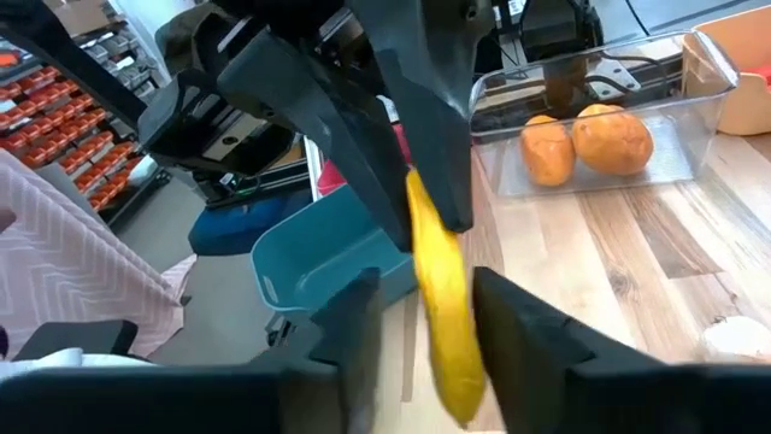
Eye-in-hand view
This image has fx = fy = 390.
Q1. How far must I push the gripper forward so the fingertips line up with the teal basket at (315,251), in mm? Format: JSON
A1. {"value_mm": 351}

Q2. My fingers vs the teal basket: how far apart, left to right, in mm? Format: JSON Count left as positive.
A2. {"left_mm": 105}

